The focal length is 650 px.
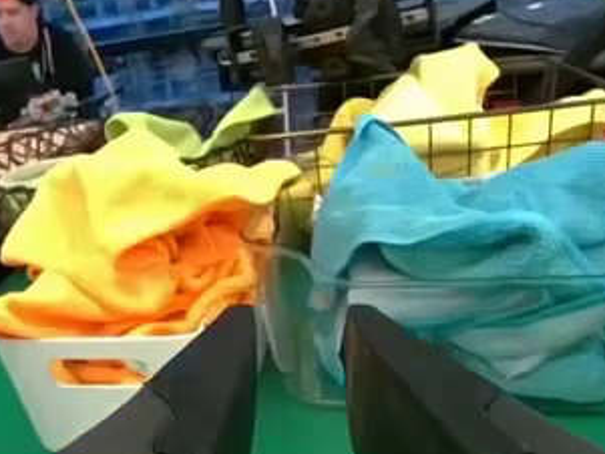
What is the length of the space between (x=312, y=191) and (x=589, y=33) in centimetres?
37.9

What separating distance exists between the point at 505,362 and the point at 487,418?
0.30 metres

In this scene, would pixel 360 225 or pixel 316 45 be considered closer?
pixel 360 225

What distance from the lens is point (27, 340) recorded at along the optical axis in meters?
0.32

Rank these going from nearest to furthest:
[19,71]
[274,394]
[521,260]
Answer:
[521,260] < [274,394] < [19,71]

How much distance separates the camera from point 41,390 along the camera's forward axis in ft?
1.10

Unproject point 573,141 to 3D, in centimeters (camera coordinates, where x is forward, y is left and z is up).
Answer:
(50.7, -19.8, 6.3)

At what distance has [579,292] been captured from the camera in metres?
0.33

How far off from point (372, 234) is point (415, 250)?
0.072 feet

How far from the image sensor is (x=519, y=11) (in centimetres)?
120.9

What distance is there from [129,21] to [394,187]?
3.33 meters

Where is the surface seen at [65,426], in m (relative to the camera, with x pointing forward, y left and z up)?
(0.346, 0.131, -0.111)

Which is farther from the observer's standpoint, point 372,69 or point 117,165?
point 372,69

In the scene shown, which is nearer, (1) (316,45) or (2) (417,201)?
(2) (417,201)

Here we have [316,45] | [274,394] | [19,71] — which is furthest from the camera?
[19,71]

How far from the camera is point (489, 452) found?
63 millimetres

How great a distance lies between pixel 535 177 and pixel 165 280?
207 millimetres

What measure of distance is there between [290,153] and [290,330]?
0.710 ft

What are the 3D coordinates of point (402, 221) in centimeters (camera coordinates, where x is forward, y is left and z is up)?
(34.3, -5.0, 0.3)

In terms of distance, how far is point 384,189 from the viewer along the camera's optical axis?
0.39m

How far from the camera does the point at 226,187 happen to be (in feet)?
1.10

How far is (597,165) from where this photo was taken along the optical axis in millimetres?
355

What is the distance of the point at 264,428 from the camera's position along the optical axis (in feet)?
1.22
